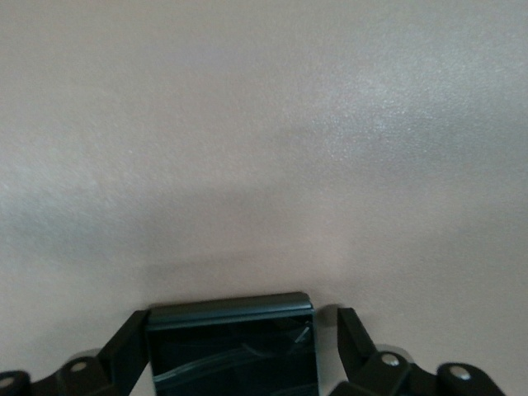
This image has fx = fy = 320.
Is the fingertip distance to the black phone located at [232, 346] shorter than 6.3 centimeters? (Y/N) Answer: Y
